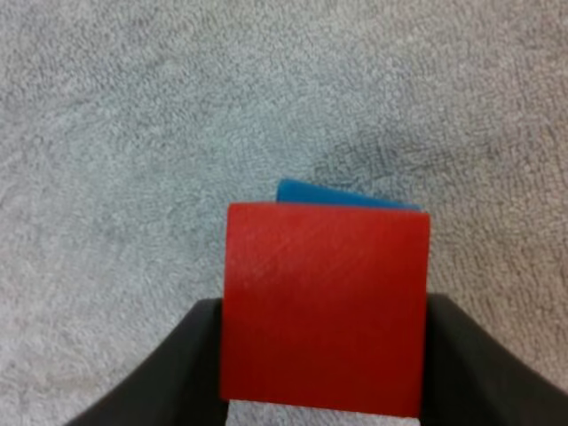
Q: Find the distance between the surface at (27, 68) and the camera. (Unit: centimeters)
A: It's about 20.4 cm away.
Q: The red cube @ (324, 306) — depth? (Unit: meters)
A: Looks like 0.113 m.
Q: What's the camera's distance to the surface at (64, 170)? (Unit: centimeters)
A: The surface at (64, 170) sits about 20.3 cm away.
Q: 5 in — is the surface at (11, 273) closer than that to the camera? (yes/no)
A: No
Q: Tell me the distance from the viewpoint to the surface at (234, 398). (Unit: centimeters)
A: Approximately 11.4 cm.
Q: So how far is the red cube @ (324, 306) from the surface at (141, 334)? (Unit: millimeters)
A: Best guess: 109 mm.
